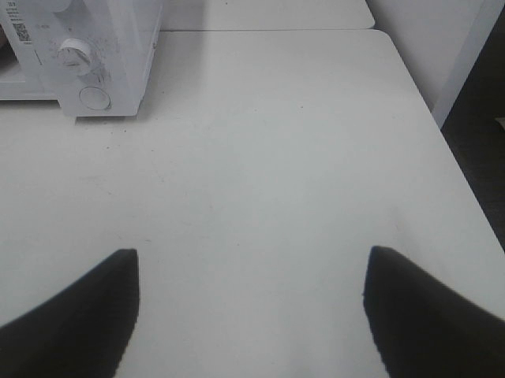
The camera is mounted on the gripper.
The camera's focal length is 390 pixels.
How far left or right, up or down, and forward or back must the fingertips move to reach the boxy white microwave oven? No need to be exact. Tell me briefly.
7 inches to the left, 2 inches up and 14 inches forward.
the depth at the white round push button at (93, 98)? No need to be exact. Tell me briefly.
19 inches or so.
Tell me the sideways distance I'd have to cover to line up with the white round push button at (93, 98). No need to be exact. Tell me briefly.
From here, 7 inches to the left.
